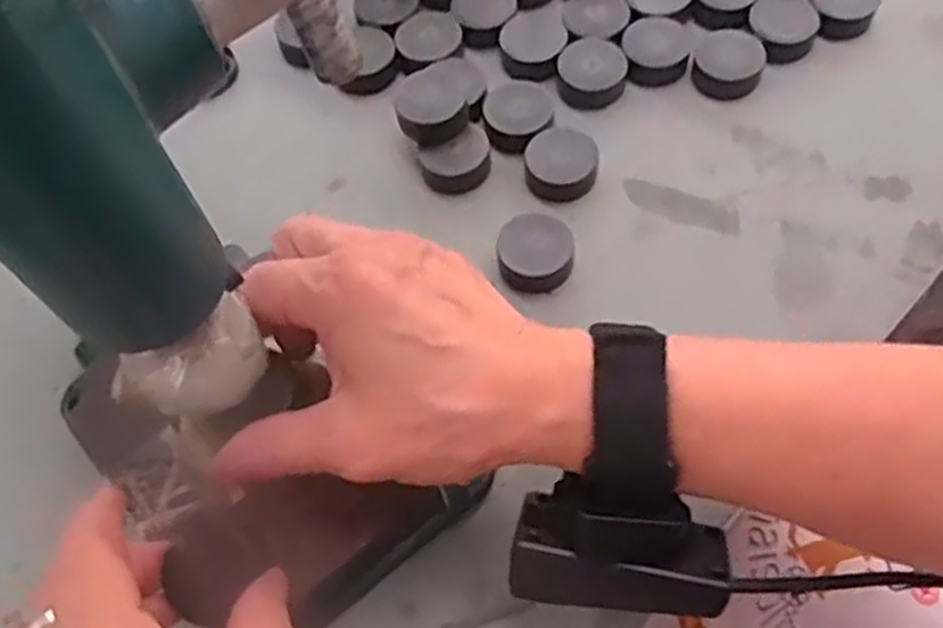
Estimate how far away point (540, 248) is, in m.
0.35
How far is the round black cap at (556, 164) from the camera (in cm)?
38.0
